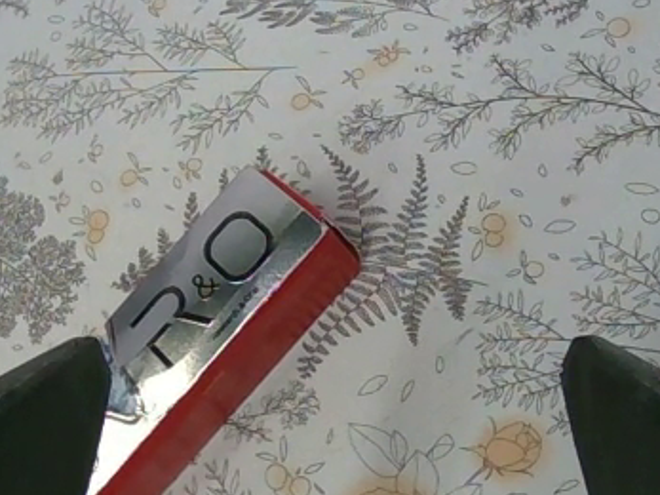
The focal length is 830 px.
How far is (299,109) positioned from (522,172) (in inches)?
4.10

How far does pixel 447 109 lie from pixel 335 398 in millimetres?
125

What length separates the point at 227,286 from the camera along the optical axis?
0.963 ft

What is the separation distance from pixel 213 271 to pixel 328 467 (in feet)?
0.273

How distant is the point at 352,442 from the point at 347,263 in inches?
2.61

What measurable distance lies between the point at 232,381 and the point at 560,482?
0.397ft

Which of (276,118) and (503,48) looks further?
(276,118)

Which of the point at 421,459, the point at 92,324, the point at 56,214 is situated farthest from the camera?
the point at 56,214

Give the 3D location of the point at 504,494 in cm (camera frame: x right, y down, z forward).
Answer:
(5.9, 8.3, 27.7)

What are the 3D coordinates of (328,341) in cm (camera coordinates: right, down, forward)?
(-0.1, 3.7, 31.9)

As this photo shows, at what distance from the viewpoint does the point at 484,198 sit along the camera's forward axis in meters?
0.318

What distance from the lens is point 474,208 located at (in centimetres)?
31.8

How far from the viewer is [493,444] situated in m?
0.284

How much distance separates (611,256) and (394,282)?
3.17 inches

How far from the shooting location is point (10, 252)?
0.393 metres

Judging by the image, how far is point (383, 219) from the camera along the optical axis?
33.0 cm

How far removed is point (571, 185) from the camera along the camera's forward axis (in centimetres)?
30.7

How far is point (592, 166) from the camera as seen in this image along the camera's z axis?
307 millimetres

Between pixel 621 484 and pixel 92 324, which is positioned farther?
pixel 92 324

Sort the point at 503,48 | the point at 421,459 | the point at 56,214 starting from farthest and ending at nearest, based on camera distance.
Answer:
the point at 56,214
the point at 503,48
the point at 421,459

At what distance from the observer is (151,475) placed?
0.305m

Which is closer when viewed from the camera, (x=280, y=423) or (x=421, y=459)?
(x=421, y=459)

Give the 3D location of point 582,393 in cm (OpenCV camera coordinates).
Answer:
(4.3, 2.5, 13.9)
